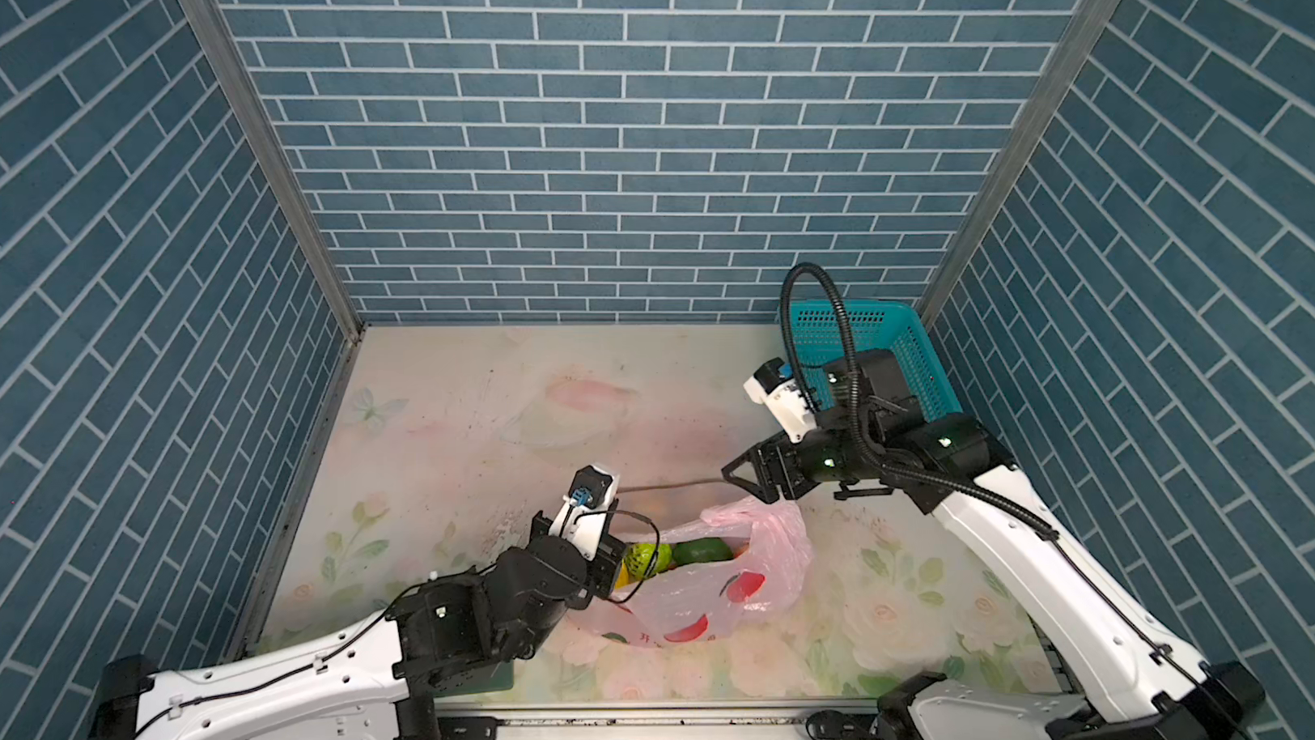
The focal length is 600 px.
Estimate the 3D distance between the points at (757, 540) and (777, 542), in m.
0.03
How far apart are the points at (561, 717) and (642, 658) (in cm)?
13.0
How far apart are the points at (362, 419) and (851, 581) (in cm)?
87.5
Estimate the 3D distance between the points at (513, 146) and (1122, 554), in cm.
105.1
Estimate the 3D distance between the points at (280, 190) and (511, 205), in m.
0.39
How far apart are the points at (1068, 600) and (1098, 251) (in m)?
0.61
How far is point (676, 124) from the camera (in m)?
0.94
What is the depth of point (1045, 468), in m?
0.92
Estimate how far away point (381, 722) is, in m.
0.62
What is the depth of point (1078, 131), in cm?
86.3
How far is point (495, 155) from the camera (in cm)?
98.6
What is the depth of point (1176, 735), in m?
0.38
